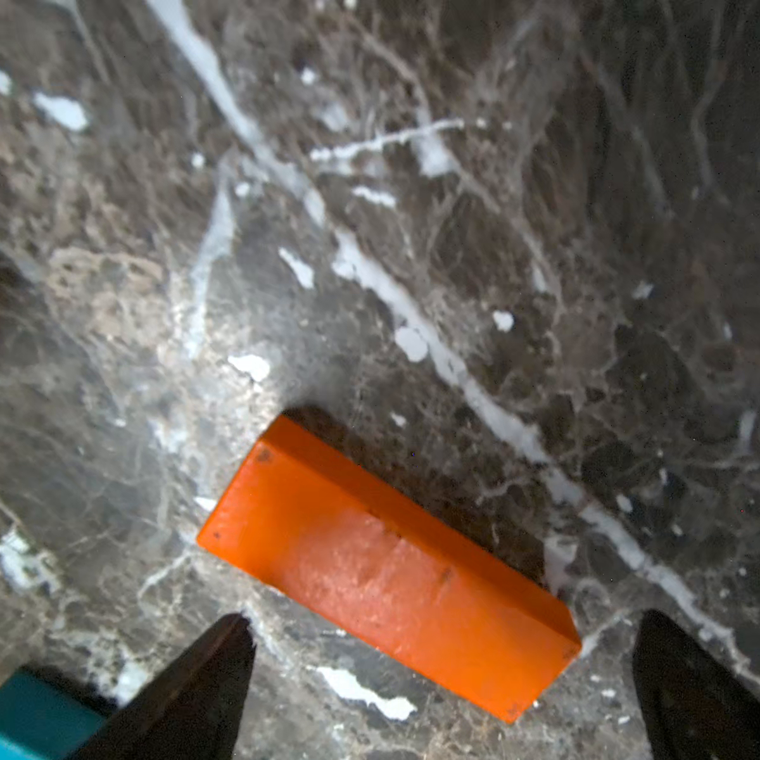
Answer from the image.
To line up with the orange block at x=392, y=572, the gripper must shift left.
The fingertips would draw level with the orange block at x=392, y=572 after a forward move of 0.6 cm.
